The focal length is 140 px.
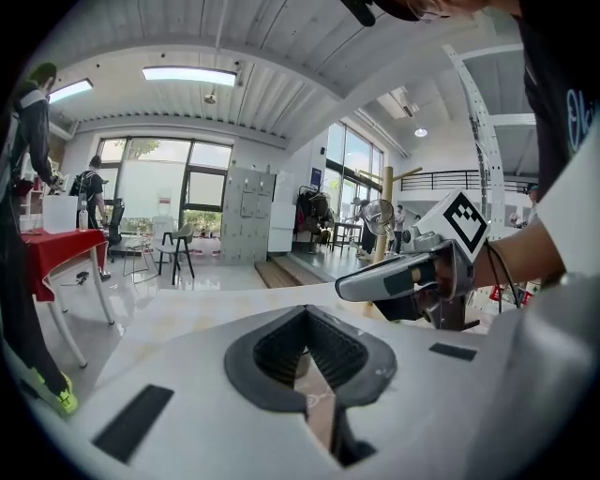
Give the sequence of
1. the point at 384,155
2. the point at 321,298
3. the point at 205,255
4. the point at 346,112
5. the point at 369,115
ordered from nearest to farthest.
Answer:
the point at 321,298 → the point at 346,112 → the point at 205,255 → the point at 369,115 → the point at 384,155

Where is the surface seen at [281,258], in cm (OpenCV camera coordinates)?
(-42.2, 44.4, 280.9)

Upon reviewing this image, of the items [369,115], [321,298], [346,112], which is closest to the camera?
[321,298]

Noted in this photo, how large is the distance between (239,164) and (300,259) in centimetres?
241.1

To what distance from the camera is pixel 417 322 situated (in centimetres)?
23.4

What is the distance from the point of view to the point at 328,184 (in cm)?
427.6

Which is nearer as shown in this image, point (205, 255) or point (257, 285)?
point (257, 285)

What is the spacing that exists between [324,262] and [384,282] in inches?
100.19

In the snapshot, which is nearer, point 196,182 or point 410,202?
point 196,182

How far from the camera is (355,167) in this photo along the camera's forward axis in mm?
4765

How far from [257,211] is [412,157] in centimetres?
698.8

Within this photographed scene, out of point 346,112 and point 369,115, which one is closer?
point 346,112

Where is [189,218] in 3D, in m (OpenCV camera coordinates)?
(-2.510, -0.389, 2.645)

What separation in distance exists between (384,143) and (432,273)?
7222 mm

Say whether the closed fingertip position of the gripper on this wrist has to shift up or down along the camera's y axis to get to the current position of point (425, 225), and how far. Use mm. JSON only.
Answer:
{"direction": "up", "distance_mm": 67}

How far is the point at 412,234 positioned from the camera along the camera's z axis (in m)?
0.158

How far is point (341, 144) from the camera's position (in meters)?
4.315

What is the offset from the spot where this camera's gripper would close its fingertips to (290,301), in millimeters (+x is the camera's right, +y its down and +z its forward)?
(-38, 103, 210)

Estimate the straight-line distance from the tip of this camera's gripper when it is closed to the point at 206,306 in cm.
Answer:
26.1

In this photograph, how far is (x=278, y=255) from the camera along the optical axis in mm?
2989

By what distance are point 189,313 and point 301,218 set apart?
3.078 meters

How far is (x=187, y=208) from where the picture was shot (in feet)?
8.457

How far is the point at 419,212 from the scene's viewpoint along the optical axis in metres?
6.001

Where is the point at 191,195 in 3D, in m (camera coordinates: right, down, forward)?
(-2.465, -0.911, 2.604)

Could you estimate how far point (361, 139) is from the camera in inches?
187.95

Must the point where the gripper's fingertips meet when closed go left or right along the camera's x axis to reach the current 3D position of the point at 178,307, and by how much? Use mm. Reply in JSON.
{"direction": "left", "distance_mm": 255}

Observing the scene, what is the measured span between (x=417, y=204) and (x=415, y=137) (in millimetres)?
3112
